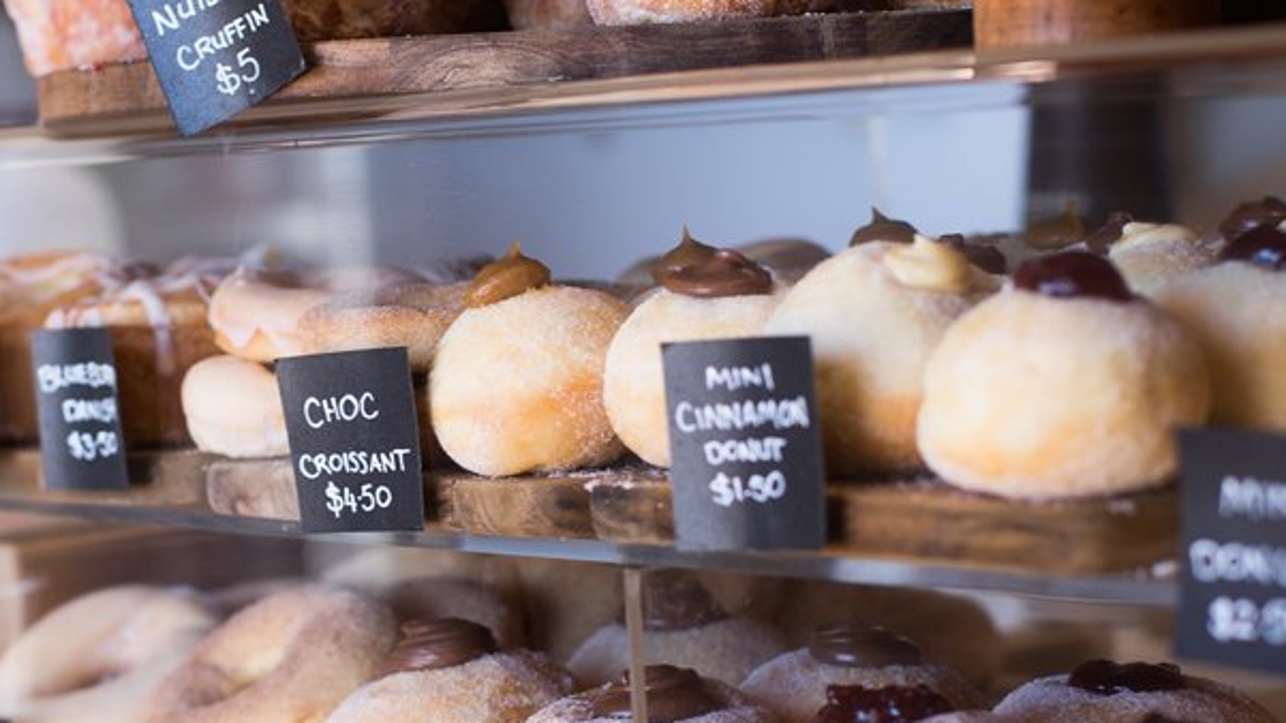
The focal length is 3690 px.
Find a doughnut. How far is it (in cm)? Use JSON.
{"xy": [1062, 386], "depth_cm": 98.4}
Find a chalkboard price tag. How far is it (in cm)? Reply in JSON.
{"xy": [1276, 552], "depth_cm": 95.0}
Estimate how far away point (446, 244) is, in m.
1.234
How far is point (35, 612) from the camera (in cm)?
140.0
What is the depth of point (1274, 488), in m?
0.952
